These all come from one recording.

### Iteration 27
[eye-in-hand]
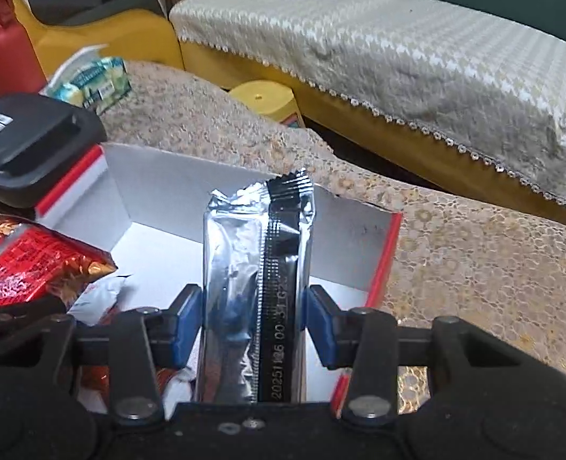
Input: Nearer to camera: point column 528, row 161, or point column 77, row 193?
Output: Point column 77, row 193
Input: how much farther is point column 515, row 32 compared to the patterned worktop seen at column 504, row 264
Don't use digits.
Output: Twenty-two inches

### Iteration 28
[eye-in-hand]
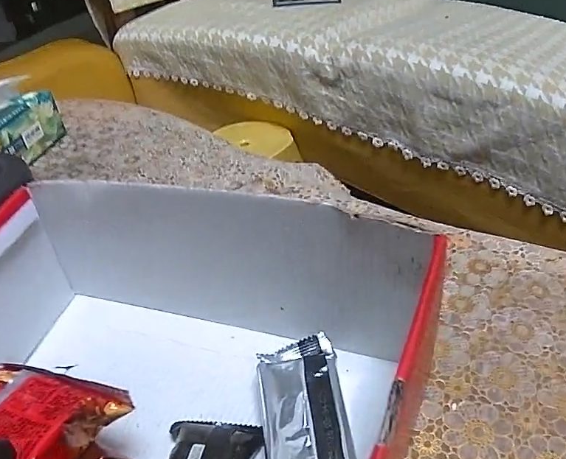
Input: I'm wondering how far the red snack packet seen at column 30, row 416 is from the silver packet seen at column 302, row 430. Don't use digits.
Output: Six inches
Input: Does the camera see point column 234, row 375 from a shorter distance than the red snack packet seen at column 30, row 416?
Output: No
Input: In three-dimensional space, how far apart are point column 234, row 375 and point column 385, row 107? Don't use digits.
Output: Twenty-nine inches
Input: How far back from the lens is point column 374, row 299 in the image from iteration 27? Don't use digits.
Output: Nine inches
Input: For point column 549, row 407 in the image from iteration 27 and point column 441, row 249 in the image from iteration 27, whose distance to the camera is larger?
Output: Point column 441, row 249 in the image from iteration 27
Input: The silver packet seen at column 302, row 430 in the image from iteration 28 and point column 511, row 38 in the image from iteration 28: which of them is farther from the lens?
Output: Point column 511, row 38 in the image from iteration 28
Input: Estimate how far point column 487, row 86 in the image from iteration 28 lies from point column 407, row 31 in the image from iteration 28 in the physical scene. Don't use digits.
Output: Eleven inches
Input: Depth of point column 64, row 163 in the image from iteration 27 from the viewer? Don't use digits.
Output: Fourteen inches
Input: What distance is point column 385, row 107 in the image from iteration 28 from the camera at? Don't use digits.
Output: Thirty-eight inches
